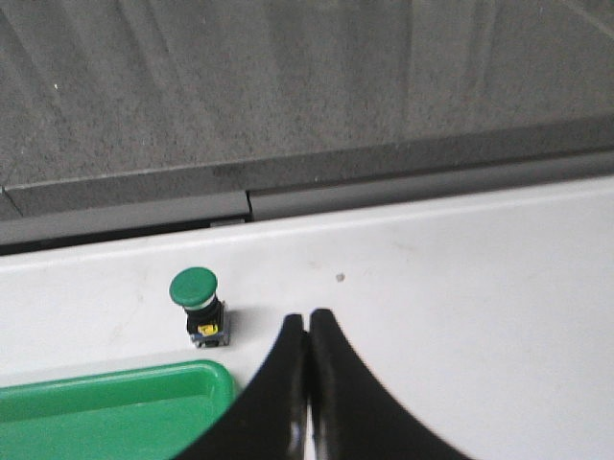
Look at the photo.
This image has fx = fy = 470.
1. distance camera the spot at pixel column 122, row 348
17.1 inches.
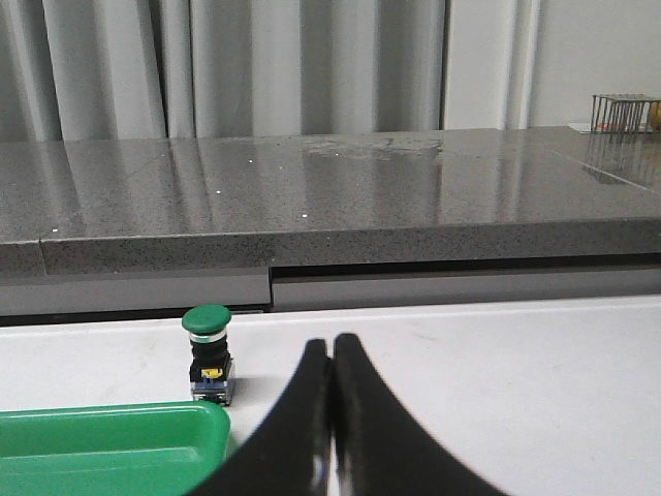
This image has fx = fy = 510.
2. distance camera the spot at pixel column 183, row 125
42.7 inches.
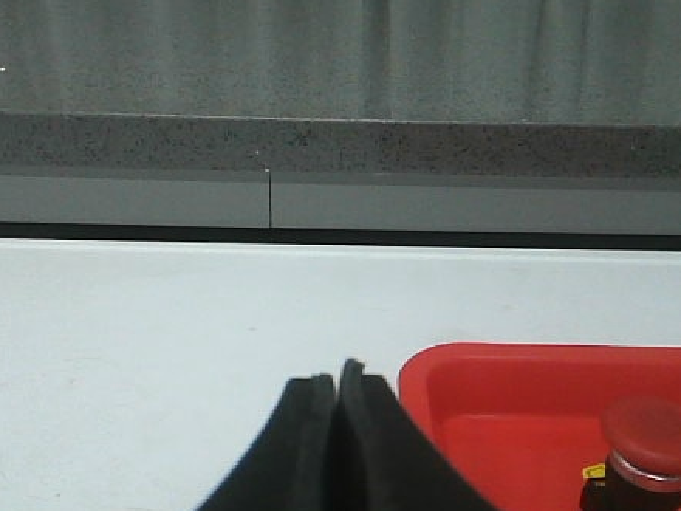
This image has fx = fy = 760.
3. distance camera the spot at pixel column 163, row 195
22.2 inches.
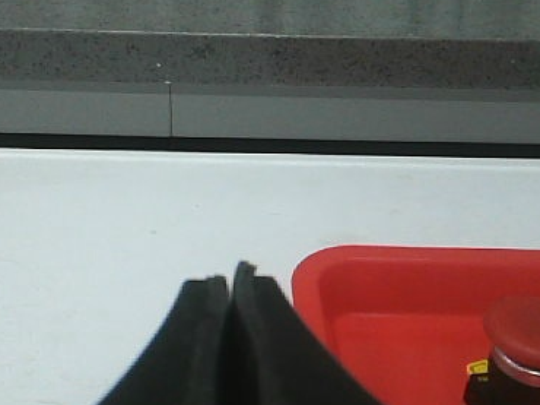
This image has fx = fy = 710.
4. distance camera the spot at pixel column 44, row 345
14.5 inches.
